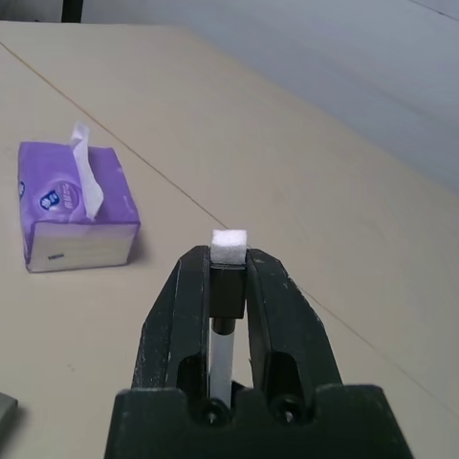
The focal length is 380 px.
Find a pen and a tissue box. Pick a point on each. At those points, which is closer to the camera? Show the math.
Pen: pixel (227, 288), depth: about 12.0 cm
Tissue box: pixel (77, 211), depth: about 32.1 cm
Compare the depths: 12.0 < 32.1
Closer: pen
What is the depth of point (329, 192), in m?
0.667
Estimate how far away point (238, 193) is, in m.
0.559
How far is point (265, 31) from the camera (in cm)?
146.0
